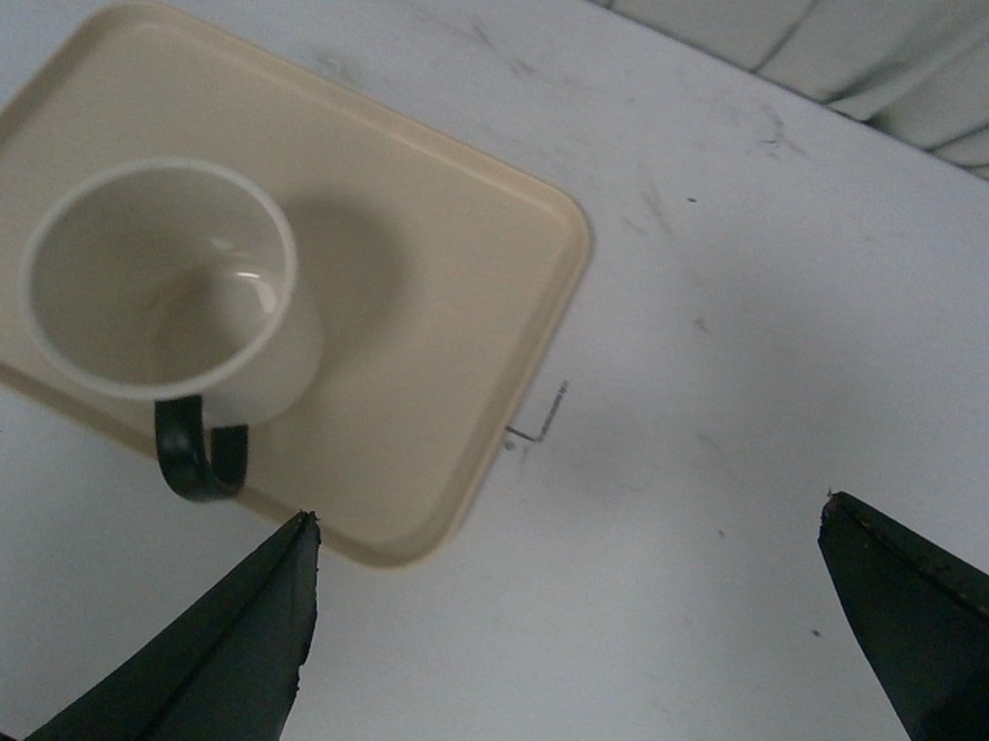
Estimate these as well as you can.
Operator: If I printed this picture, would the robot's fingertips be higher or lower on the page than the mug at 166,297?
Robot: lower
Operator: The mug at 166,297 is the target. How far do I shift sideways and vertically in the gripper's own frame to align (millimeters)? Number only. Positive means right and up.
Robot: (-170, -46)
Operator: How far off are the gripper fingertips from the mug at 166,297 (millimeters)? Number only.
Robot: 268
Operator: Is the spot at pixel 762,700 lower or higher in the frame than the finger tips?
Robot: lower
